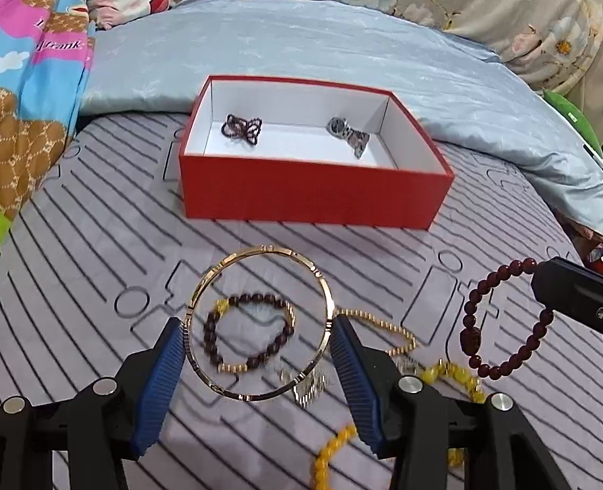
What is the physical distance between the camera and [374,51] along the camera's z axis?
2.029ft

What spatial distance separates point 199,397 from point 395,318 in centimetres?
14.6

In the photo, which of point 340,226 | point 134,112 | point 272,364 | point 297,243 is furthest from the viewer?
point 134,112

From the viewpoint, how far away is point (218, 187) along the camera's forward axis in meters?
0.242

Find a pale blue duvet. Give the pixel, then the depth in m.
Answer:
(335, 45), 0.596 m

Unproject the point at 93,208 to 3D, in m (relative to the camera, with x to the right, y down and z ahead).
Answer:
(-0.187, -0.033, 0.252)

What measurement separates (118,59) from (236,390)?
1.770 feet

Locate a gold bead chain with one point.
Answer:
[388,328]

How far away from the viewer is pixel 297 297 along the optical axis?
23.1cm

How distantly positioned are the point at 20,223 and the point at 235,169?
0.217 m

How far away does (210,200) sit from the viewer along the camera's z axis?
0.252 m

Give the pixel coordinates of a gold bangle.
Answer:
(324, 288)

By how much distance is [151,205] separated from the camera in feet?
0.878

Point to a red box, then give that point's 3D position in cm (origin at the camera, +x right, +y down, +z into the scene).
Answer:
(314, 200), at (1.1, -3.6, 26.0)

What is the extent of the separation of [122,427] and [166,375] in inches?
1.17

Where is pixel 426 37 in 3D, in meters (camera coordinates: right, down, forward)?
(0.425, -0.650, 0.843)

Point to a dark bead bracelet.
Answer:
(250, 338)

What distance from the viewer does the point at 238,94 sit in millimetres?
355

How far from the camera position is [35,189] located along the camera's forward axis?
0.261 meters

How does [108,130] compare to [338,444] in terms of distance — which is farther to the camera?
[108,130]

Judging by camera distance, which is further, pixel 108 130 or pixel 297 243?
pixel 108 130

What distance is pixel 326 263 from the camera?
0.255 meters
